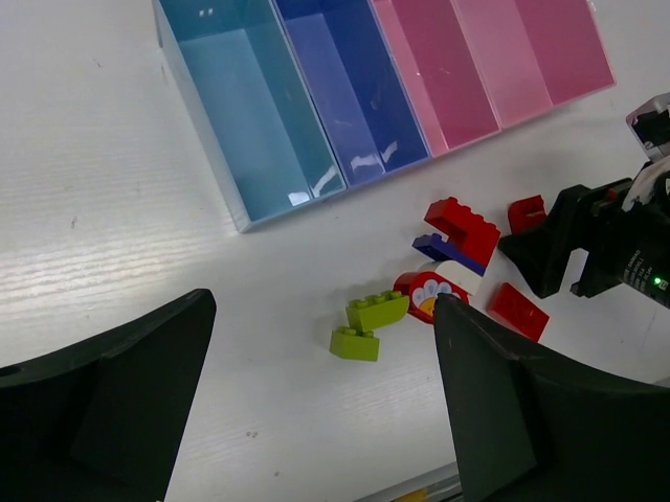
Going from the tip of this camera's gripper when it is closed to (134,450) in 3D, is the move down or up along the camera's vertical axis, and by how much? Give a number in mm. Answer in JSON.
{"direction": "down", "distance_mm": 28}

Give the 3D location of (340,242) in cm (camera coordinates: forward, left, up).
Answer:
(36.3, -0.5, 1.1)

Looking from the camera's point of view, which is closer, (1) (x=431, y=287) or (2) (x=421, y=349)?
(1) (x=431, y=287)

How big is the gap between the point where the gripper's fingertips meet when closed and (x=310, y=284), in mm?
203

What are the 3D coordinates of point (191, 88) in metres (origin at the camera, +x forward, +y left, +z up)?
(0.265, 0.093, 0.108)

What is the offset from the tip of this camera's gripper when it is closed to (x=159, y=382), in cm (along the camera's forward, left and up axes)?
(-4.4, 3.9, -1.6)

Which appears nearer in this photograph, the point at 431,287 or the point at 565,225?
the point at 565,225

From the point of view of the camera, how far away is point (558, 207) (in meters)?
0.314

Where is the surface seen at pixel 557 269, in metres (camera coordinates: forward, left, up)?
(0.338, -0.184, -0.012)

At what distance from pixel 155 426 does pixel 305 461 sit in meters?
0.274

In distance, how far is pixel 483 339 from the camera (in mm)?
97

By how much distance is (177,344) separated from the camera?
0.117m

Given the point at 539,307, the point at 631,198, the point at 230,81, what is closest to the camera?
the point at 631,198

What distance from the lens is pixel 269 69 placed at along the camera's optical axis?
1.070ft

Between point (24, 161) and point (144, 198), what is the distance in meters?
0.081

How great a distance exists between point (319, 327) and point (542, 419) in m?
0.291

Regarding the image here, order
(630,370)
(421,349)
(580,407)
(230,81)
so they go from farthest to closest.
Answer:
(630,370) → (421,349) → (230,81) → (580,407)

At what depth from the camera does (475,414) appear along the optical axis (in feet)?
0.329

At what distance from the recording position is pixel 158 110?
0.317 m

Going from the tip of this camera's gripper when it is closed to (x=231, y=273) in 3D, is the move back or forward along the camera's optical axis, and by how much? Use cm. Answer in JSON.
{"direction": "forward", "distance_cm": 18.1}

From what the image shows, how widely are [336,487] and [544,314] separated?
0.257 metres

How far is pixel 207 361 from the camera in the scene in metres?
0.321

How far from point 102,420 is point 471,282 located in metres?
0.335

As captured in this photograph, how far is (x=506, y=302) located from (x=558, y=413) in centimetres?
35.8

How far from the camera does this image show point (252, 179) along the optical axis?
33.6 centimetres

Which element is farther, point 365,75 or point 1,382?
point 365,75

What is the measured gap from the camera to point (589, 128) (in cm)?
47.0
